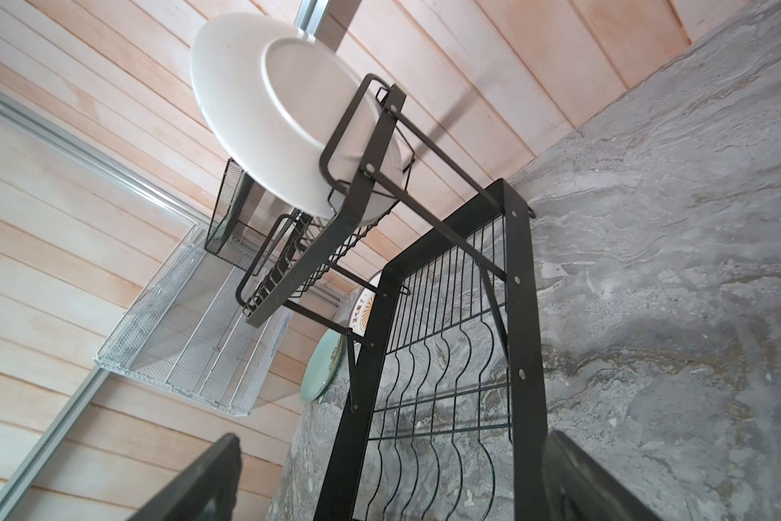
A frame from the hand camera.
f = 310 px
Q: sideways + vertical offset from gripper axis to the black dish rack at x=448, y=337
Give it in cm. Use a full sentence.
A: It's 8.9 cm to the right and 19.7 cm down in the gripper's frame.
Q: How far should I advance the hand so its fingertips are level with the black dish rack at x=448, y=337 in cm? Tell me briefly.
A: 30.5 cm ahead.
